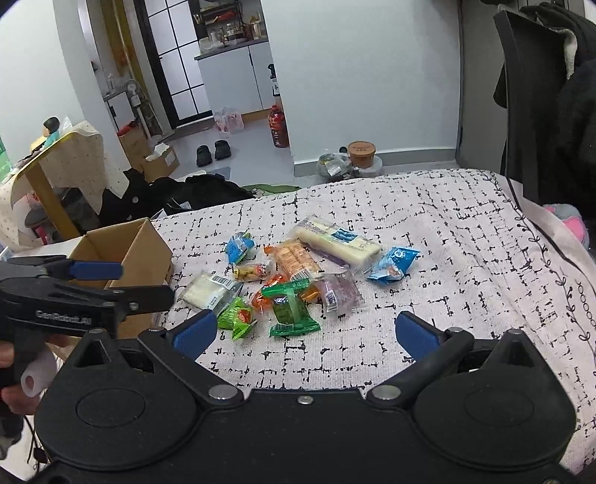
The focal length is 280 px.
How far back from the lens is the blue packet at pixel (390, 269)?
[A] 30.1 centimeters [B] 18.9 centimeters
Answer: A
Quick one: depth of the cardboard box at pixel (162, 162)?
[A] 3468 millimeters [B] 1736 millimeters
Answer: B
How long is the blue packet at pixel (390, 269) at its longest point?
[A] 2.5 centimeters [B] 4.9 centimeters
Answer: B
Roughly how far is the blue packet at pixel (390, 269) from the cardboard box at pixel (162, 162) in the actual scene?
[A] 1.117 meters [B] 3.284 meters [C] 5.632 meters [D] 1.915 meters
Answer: D
